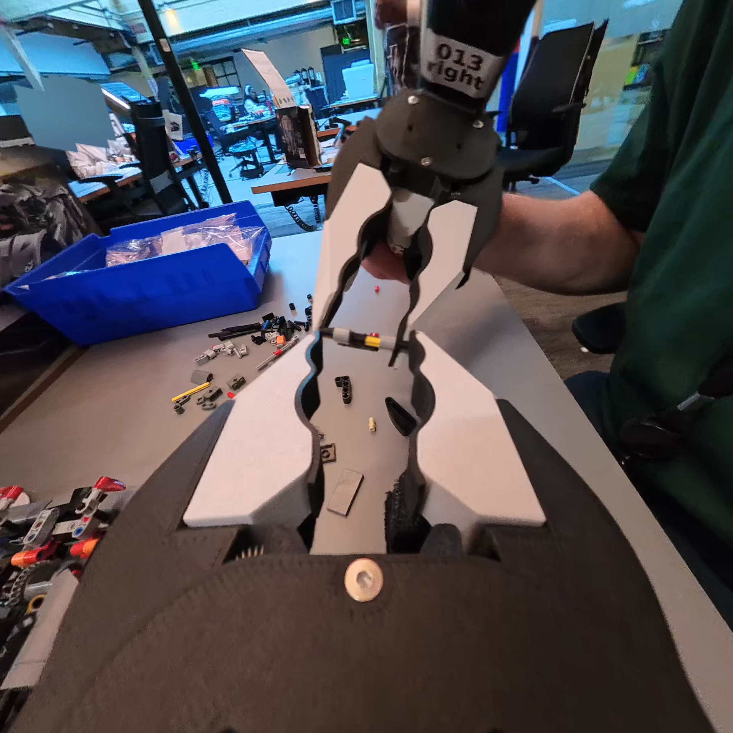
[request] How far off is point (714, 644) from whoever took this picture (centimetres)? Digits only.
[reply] 14.5
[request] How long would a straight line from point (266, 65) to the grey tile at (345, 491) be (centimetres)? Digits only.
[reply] 237.5
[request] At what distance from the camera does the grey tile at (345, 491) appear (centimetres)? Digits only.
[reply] 22.5
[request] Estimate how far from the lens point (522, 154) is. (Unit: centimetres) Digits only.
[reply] 196.1
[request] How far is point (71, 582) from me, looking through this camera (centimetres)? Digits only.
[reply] 16.3
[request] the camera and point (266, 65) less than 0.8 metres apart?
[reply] no
